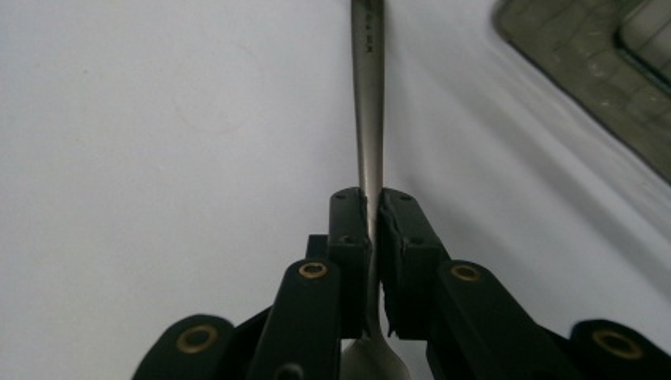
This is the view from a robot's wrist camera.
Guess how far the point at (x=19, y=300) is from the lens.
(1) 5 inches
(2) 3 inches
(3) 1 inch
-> (1) 5 inches
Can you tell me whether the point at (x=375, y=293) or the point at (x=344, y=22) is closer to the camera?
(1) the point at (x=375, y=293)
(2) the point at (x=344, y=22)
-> (1) the point at (x=375, y=293)
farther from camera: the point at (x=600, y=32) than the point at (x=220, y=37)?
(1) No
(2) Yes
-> (1) No
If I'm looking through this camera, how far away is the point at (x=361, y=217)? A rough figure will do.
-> 3 inches
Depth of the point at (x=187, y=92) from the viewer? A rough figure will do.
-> 6 inches
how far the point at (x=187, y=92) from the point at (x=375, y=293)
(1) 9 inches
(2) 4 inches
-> (2) 4 inches
